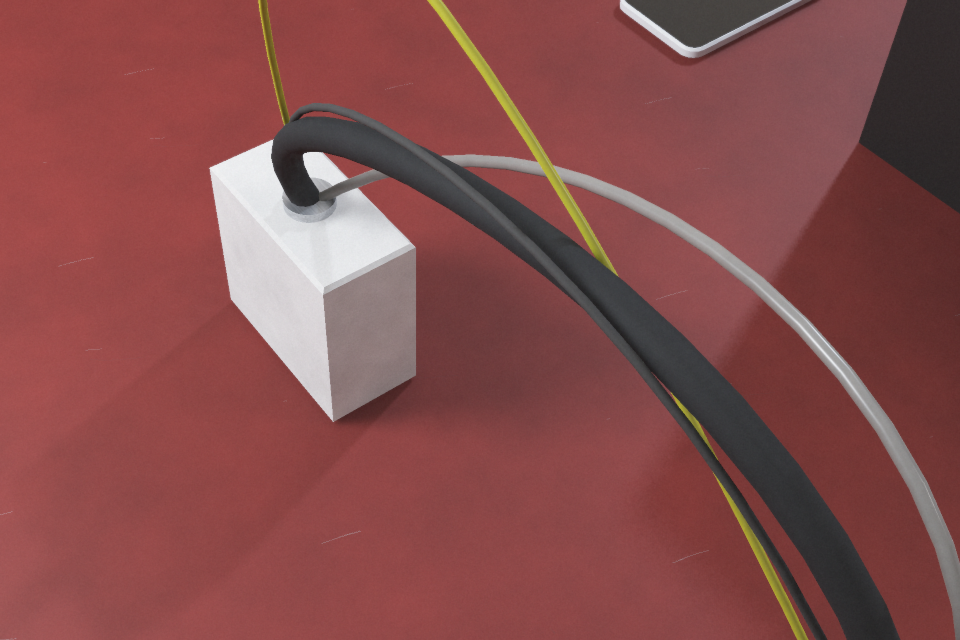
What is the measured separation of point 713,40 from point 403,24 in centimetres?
20.4

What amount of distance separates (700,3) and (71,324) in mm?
463

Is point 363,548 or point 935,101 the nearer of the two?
point 363,548

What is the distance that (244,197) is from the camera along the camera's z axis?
61.3 centimetres

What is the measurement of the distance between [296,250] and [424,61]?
28.6cm

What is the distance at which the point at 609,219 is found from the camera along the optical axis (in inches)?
29.65

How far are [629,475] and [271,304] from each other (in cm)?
19.5

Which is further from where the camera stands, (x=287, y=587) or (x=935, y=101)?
(x=935, y=101)

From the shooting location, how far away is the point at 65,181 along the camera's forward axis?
29.79 inches

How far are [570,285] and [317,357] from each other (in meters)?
0.279

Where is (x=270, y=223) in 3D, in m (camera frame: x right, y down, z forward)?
(-0.097, -0.045, 0.603)

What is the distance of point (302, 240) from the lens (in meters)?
0.596

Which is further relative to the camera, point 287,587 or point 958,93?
point 958,93

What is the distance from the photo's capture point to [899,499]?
2.086ft

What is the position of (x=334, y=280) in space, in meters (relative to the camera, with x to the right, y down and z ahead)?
(-0.065, -0.018, 0.581)

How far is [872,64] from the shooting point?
2.806 feet

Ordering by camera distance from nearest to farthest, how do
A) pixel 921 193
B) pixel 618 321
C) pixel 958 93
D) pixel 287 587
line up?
pixel 618 321, pixel 287 587, pixel 958 93, pixel 921 193

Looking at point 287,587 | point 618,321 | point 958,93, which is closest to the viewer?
point 618,321

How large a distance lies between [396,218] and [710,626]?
295mm

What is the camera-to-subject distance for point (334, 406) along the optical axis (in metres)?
0.642

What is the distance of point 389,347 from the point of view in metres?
0.639

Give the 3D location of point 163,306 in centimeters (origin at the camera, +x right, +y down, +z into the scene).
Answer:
(-16.9, -0.7, 69.8)

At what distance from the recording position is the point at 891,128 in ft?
2.553
